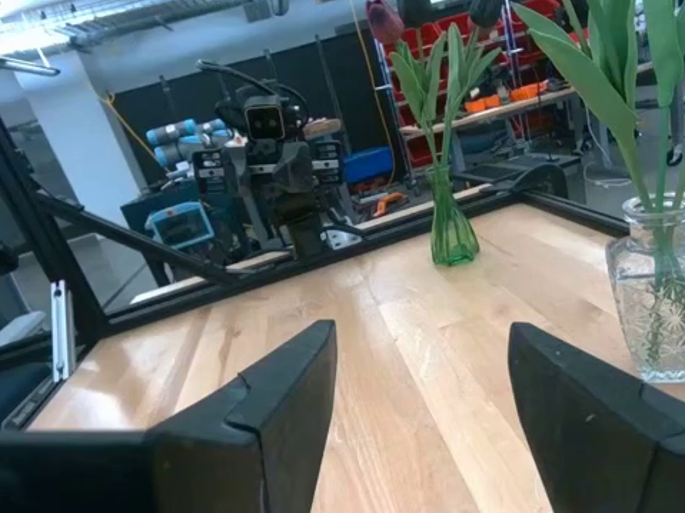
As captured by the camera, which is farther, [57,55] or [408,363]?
[57,55]

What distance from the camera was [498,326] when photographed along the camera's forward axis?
17.24 inches

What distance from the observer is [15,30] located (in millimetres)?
4826

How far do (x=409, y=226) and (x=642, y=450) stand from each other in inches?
28.49

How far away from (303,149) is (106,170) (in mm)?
5356

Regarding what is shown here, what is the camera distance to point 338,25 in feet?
16.31

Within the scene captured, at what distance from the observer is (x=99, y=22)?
4.95 m

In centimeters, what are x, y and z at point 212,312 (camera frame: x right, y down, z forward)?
(-19.6, 8.5, 72.5)

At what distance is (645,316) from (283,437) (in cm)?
29.9

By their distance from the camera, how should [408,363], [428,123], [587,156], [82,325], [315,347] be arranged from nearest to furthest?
[315,347]
[408,363]
[428,123]
[82,325]
[587,156]

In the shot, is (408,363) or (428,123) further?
(428,123)

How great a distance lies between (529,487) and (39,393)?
61.3cm

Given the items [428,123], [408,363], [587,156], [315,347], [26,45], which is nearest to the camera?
[315,347]

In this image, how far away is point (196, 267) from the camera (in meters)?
0.75

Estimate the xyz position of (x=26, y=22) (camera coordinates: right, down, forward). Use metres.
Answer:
(-3.084, -2.302, 4.803)

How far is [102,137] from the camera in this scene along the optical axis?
16.967ft

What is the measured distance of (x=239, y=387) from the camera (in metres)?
0.07

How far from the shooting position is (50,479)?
37 millimetres

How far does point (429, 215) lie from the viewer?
0.81 m

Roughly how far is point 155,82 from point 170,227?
10.059 feet

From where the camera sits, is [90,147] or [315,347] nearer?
[315,347]

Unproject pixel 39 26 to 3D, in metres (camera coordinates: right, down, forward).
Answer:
(-2.985, -2.280, 4.833)

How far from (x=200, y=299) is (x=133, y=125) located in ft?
15.73
